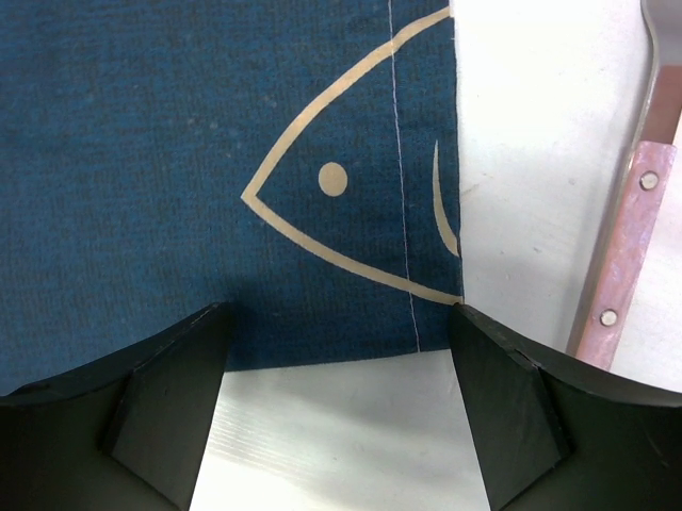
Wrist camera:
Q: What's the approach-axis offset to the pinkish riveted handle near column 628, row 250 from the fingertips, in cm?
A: 1.2 centimeters.
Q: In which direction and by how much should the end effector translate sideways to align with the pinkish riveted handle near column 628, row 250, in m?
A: Right 0.099 meters.
